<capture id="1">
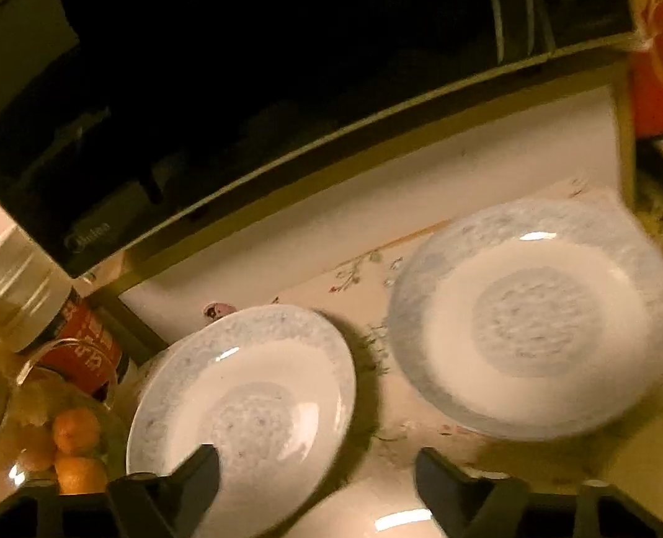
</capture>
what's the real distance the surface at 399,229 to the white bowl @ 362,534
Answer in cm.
24.5 cm.
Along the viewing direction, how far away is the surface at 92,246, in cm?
30.3 cm.
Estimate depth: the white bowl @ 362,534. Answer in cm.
22.0 cm.
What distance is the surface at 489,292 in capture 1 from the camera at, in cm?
30.6 cm.
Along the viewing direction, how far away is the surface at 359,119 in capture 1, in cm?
27.7 cm.
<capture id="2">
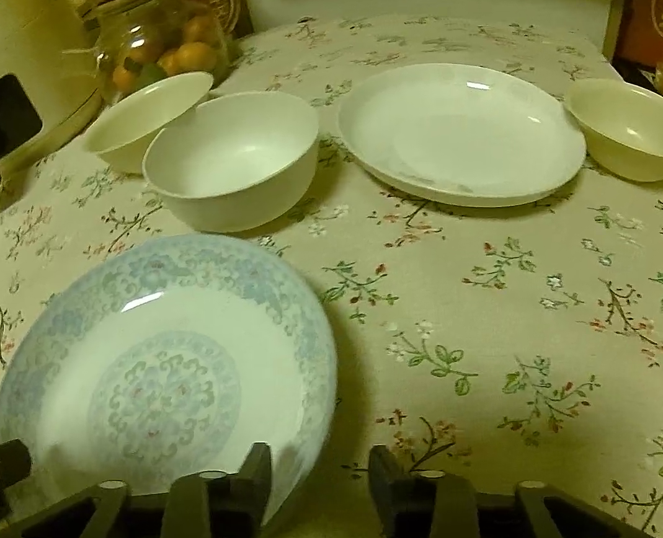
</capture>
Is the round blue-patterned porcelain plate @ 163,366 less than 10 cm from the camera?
No.
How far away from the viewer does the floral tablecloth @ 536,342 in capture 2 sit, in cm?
22.2 cm.
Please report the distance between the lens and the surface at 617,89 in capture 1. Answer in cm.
32.1 cm.
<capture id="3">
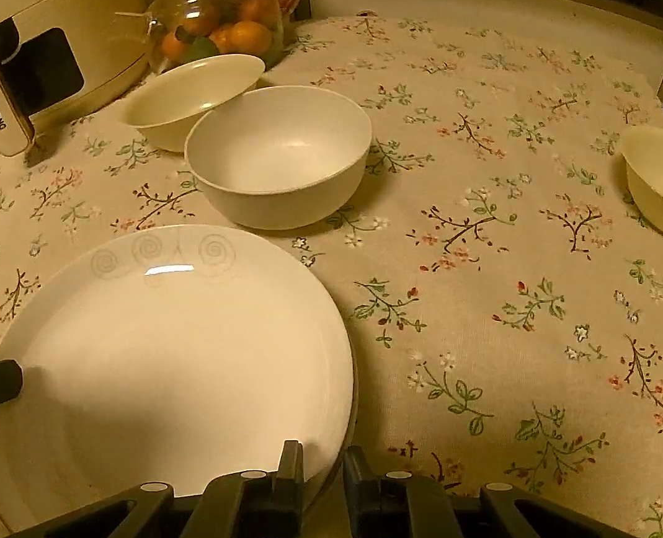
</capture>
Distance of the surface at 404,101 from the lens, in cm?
38.2 cm.
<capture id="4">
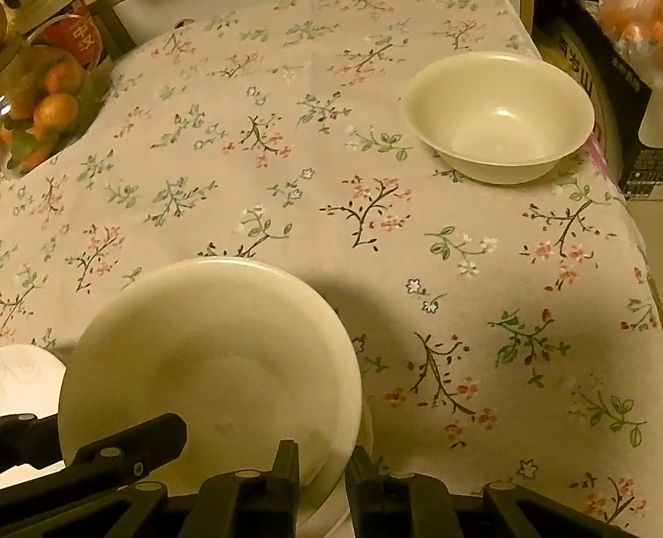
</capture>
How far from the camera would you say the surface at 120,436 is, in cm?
12.9 cm.
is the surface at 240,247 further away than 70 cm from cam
No.
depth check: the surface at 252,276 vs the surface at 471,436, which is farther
The surface at 471,436.
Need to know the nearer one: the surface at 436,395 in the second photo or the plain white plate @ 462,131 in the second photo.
The surface at 436,395 in the second photo.
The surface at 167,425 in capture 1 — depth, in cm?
33.3 cm.
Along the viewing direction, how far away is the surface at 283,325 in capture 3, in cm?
19.6 cm.
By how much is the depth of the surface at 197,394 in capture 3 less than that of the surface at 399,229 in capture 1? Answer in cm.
19.4 cm.
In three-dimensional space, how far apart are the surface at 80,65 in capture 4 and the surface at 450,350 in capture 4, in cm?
44.6 cm.
